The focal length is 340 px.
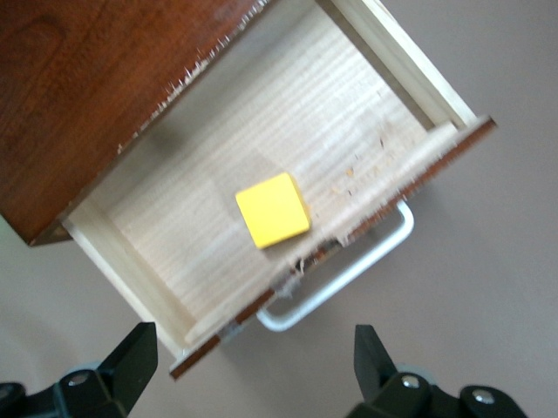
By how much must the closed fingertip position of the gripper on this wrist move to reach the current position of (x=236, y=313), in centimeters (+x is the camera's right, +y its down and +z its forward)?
(-2.5, 2.4, 10.7)

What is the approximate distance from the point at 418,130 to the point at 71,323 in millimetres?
541

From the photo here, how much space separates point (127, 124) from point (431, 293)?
0.389 metres

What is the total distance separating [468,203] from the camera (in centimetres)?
41.2

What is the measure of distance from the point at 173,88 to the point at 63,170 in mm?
110

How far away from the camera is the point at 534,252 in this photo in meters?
0.403

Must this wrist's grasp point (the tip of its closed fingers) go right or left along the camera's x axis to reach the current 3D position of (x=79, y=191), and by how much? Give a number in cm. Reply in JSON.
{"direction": "left", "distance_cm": 14.5}

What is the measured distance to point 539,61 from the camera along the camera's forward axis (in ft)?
1.287

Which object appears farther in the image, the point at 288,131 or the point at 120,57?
the point at 288,131

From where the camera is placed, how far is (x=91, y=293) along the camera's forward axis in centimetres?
49.5

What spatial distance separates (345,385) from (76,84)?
0.451 metres

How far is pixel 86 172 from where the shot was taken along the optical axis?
25.7cm

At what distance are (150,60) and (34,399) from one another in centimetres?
21.8

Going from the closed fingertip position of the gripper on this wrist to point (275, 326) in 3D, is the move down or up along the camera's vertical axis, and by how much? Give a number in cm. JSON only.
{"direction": "down", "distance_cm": 4.5}

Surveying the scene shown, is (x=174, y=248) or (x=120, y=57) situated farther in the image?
(x=174, y=248)

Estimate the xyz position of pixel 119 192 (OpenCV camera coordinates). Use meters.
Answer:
(-0.165, -0.018, 0.344)

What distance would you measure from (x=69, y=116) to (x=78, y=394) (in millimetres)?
227

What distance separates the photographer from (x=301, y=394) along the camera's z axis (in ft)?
1.498

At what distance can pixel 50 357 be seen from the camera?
0.511m

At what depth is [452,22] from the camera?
40.4 cm

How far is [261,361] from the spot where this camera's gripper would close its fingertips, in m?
0.334

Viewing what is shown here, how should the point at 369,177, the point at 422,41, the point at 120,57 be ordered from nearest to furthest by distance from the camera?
the point at 120,57, the point at 369,177, the point at 422,41

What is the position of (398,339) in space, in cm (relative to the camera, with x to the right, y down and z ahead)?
(15.2, 16.7, 43.3)

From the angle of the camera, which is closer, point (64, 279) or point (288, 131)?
point (288, 131)

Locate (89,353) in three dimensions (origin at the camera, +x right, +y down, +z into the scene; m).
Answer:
(-0.288, 0.214, 0.501)

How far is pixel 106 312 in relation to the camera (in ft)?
1.617

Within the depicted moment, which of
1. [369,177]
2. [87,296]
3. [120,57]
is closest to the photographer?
[120,57]
